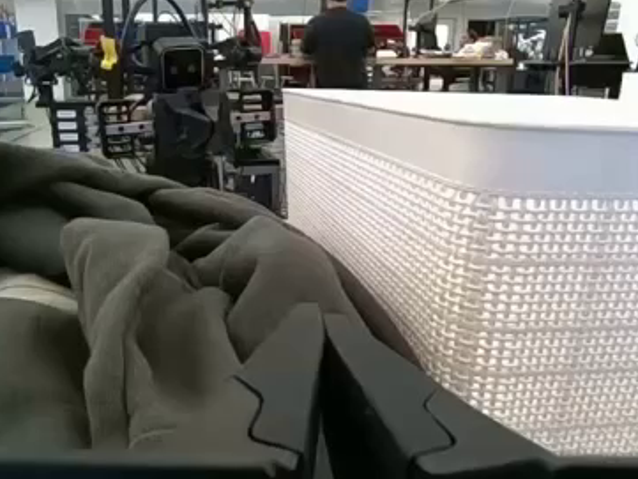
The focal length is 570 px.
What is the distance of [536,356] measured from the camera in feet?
0.746

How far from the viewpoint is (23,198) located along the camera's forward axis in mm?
280

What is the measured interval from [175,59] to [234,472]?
58.9 centimetres

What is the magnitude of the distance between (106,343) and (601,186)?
0.563 ft

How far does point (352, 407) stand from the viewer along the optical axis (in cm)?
7.8

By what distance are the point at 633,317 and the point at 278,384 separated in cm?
19.7

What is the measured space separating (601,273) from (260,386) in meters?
0.182

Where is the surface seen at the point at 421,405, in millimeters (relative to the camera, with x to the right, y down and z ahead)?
(12, 20, 69)

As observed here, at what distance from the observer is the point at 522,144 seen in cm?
19.8

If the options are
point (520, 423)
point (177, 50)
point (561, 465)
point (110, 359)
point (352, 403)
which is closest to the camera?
point (561, 465)

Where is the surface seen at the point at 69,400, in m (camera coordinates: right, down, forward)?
(-0.079, 0.051, 0.174)

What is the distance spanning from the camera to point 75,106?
200.7 cm

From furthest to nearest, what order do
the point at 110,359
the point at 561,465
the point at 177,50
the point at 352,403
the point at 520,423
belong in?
1. the point at 177,50
2. the point at 520,423
3. the point at 110,359
4. the point at 352,403
5. the point at 561,465

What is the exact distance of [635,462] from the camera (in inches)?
1.43

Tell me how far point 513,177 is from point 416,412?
5.87 inches

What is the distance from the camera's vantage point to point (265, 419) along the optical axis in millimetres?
64

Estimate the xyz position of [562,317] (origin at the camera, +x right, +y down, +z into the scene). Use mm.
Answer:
(90, 29, 223)

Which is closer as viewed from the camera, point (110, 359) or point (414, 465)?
point (414, 465)

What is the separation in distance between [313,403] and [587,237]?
0.560 feet

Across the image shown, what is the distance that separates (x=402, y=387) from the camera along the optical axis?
2.90 inches

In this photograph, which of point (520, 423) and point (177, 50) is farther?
point (177, 50)

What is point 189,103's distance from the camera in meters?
0.550
